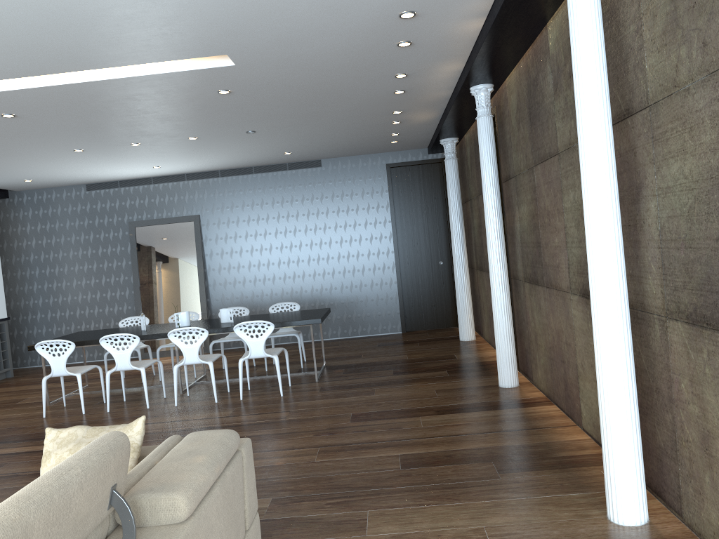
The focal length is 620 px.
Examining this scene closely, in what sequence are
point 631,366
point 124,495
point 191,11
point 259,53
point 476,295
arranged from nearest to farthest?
1. point 124,495
2. point 631,366
3. point 191,11
4. point 259,53
5. point 476,295

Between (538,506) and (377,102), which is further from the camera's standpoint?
(377,102)

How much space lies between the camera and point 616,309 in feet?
9.83

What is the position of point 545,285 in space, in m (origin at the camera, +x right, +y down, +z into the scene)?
(1.55, 0.13, 5.18)

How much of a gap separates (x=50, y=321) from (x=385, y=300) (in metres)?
5.69

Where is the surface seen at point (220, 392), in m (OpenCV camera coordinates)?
(-1.58, 1.40, 7.05)

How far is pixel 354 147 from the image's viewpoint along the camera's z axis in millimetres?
9375

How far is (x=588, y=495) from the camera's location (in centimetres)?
342

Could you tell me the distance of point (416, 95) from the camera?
256 inches

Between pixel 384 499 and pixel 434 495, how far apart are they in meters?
0.29

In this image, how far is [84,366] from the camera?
276 inches

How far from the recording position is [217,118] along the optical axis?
6.65 meters

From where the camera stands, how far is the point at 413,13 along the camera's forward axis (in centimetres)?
413

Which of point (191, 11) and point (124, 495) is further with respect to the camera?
point (191, 11)

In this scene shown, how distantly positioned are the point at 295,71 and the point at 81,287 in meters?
7.02

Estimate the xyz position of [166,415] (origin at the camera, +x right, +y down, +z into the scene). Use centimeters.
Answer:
(-193, 146, 623)

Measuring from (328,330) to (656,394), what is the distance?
751 centimetres

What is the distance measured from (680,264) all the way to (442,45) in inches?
112

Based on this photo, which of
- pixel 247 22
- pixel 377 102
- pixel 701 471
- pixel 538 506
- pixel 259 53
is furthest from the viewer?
pixel 377 102

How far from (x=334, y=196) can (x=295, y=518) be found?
23.9 ft

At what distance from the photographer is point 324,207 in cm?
1032

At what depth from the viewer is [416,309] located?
10.4m

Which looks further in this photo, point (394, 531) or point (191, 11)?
point (191, 11)
